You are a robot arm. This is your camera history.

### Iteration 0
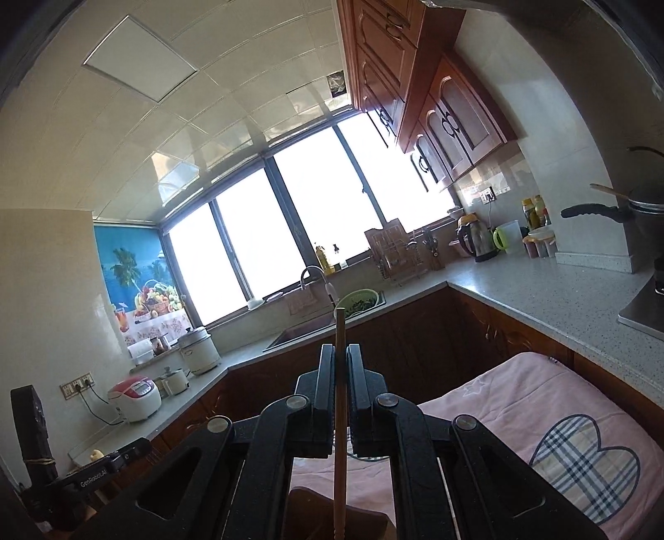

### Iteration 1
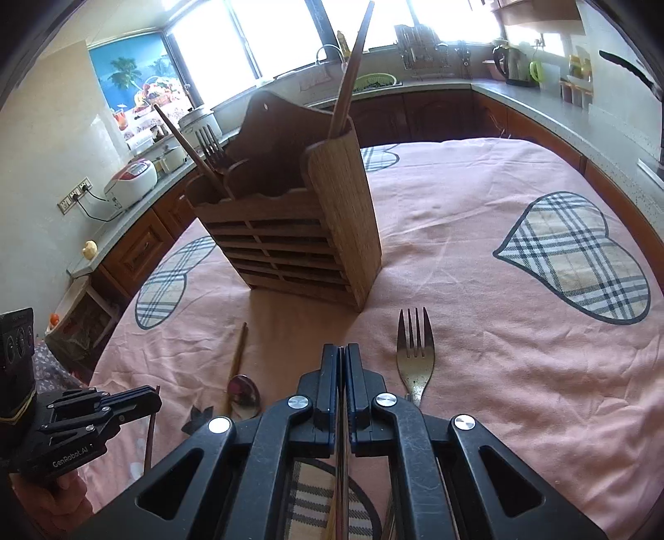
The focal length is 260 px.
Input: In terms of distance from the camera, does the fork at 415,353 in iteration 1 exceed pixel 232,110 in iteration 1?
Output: nope
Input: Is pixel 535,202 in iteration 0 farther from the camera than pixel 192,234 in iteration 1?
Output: yep
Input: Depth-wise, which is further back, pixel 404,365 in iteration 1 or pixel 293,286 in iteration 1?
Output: pixel 293,286 in iteration 1
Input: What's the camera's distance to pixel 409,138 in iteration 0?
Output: approx. 1.48 m
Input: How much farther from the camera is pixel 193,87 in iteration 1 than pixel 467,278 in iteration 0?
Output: 0.45 m
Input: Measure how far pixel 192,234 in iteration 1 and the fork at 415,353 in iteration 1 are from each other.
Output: approx. 0.49 m
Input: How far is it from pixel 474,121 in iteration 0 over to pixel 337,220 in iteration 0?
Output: approx. 1.43 m
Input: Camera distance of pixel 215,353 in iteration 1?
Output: approx. 0.23 m
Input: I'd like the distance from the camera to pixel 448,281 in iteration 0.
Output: approx. 1.24 m
